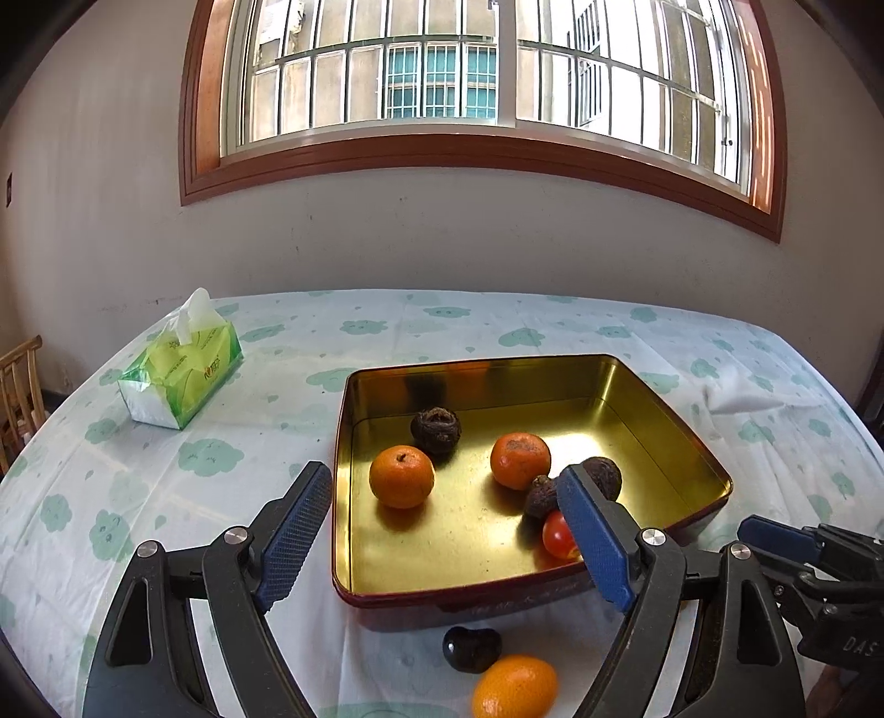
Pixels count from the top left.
Input: To get to the green tissue pack, must the orange at (400, 474) move right or left in the picture?
Output: left
Input: width of the orange at (400, 474) more than 7cm? Write 1 for yes and 0 for no.
Output: 0
